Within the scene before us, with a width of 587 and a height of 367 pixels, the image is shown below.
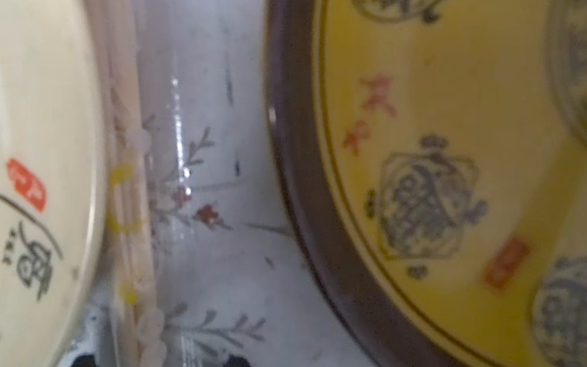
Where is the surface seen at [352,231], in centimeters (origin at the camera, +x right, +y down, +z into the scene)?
(0.9, 0.7, 8.4)

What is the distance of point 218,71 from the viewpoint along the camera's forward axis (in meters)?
0.080

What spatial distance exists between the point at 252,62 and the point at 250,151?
16 mm

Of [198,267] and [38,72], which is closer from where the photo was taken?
[38,72]

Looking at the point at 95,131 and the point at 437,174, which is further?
the point at 437,174

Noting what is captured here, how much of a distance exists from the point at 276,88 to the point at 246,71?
0.055 feet

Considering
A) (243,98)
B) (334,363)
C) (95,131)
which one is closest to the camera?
(95,131)

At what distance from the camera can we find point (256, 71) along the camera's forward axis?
3.25 inches

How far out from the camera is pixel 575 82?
0.304 ft

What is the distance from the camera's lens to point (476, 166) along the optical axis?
0.307ft

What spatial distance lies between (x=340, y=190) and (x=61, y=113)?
0.049m

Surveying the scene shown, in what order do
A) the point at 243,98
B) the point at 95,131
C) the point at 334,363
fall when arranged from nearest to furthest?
the point at 95,131, the point at 243,98, the point at 334,363

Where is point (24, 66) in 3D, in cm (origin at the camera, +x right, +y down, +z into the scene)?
(-4.4, -1.8, 6.3)

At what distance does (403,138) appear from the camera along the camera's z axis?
8.7 cm

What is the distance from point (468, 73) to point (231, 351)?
70mm

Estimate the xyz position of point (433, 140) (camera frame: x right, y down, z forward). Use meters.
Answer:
(0.024, -0.008, 0.089)

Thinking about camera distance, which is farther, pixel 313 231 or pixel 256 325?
pixel 256 325

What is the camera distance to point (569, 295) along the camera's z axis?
0.351 feet

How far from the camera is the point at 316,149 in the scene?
0.076 meters

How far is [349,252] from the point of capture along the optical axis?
3.26 inches

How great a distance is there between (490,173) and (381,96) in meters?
0.026

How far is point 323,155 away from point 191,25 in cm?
3.2

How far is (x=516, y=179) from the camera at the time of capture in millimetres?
96
